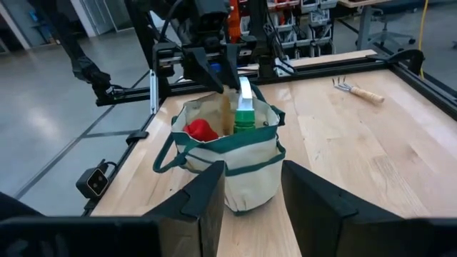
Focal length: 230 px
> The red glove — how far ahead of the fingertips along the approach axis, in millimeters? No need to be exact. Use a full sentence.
The approach-axis offset between the TCP and the red glove is 237 mm.
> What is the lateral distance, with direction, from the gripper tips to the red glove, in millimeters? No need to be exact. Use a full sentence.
In the left-right direction, the red glove is displaced from the claw by 58 mm to the left.
